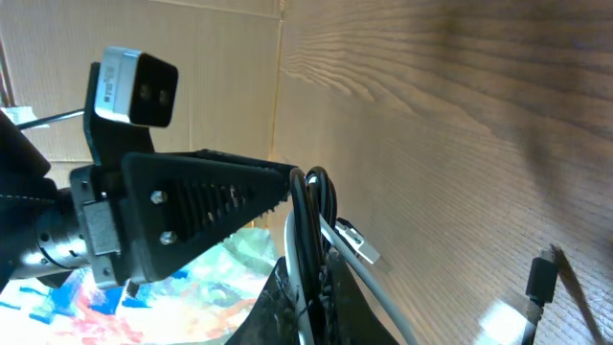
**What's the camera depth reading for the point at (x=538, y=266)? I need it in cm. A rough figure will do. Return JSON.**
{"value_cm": 17}

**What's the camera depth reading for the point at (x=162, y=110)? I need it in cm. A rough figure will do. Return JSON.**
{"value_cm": 20}

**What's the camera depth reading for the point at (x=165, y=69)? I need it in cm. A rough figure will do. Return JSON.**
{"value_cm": 20}

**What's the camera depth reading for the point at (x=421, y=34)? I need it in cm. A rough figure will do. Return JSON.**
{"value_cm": 27}

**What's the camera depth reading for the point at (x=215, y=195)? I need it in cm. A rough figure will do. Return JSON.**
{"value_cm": 16}

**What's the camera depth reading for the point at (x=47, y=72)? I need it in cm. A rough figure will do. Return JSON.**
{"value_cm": 67}

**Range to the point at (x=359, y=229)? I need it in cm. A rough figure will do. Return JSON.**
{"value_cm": 38}

